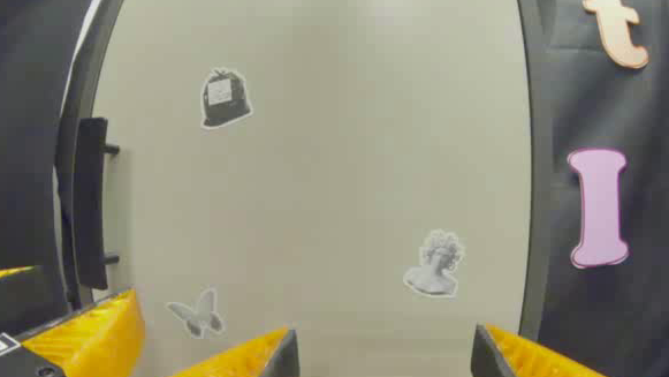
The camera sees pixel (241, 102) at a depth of 26.3 centimeters.
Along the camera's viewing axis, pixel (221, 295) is 26.6 centimeters out.
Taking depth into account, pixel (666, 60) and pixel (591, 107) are 32.3 centimeters apart.
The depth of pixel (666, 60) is 62.0 centimeters.
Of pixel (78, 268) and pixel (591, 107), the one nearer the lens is pixel (78, 268).
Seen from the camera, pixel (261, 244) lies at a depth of 26.1 centimeters.
